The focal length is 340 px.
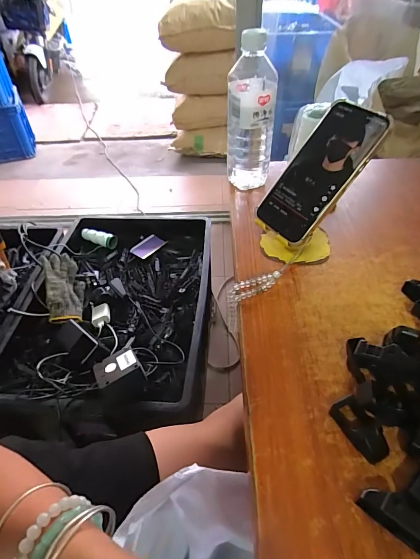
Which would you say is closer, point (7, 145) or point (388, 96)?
point (388, 96)

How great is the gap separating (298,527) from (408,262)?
34.0 cm

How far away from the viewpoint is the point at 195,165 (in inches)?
78.38

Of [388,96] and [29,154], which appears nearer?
[388,96]

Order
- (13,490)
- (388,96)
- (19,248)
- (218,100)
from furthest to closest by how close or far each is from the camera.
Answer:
(218,100), (19,248), (388,96), (13,490)

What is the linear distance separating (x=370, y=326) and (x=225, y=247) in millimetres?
1212

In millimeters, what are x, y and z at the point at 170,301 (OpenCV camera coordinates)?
(-97, 54, 857)

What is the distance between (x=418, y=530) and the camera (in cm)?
22.8

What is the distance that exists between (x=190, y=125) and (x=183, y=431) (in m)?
1.835

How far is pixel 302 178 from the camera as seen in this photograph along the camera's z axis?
0.414 metres

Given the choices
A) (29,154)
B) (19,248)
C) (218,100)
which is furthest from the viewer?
(29,154)

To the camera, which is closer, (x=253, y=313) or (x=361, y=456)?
(x=361, y=456)

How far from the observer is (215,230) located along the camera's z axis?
1.566 m

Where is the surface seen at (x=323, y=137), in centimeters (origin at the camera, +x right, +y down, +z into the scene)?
(13.7, -17.2, 41.4)

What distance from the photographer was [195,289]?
2.883ft

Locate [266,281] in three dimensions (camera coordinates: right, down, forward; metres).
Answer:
(0.068, 0.002, 0.412)

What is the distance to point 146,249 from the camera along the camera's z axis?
39.41 inches

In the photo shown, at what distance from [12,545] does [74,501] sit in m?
0.039

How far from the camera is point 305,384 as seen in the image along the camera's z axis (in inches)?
12.66

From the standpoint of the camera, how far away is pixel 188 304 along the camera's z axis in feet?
2.767

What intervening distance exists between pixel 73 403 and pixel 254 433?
1.439ft

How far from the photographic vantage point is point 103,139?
7.634 ft

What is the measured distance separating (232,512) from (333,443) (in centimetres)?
13.4
